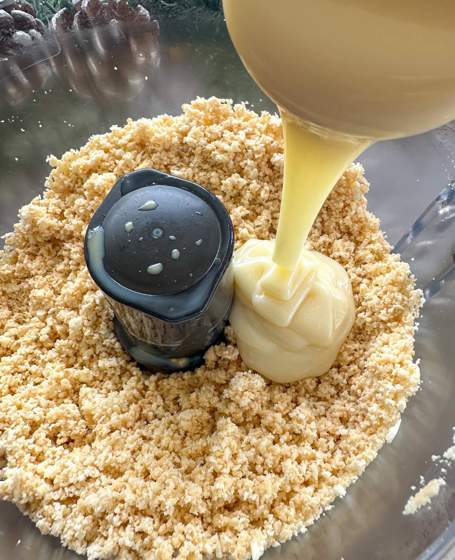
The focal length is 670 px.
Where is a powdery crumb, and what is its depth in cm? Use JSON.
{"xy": [423, 496], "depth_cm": 21.4}
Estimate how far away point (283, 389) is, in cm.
23.2
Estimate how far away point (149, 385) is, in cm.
22.7
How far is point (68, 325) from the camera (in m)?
0.24
